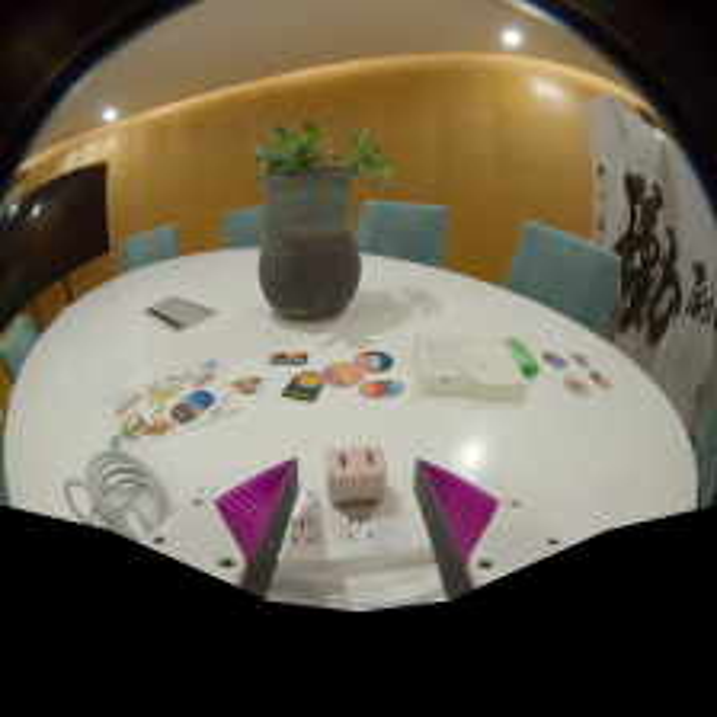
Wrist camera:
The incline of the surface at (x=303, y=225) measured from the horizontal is 86 deg.
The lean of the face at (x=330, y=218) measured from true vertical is 2 deg.
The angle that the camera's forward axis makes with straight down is 57 deg.
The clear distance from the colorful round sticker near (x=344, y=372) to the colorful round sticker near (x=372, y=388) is 0.013 m.
